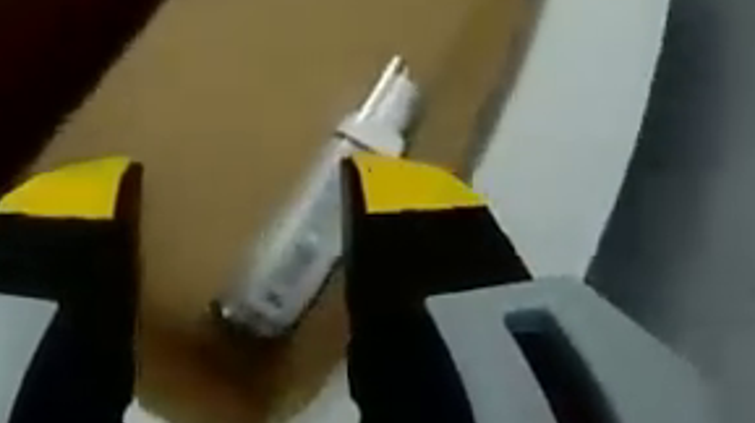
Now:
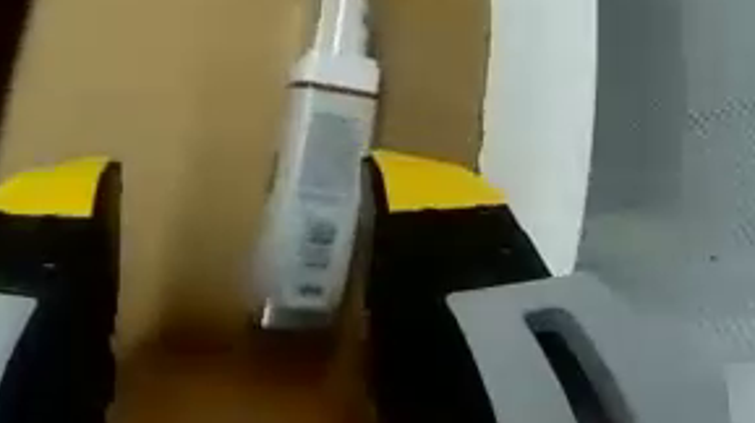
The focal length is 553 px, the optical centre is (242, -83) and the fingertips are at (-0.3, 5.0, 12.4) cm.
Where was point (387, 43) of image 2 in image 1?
[421, 127]
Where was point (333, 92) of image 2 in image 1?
[362, 148]
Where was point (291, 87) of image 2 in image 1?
[333, 135]
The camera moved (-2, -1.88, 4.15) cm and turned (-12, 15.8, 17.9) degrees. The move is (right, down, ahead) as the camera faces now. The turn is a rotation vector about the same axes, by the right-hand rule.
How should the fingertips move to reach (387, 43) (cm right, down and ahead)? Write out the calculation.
Same point in image 1: (421, 127)
Lens distortion: too large to triangulate
Estimated depth ≈ 17.3 cm
Right of the camera ≈ 4.7 cm
Down from the camera ≈ 4.1 cm
From the fingertips = (right, down, depth) − fingertips = (4.7, 4.1, 17.3) − (-0.3, 5.0, 12.4) = (5.0, -0.9, 4.9) cm
Is that point where the fingertips would close? no
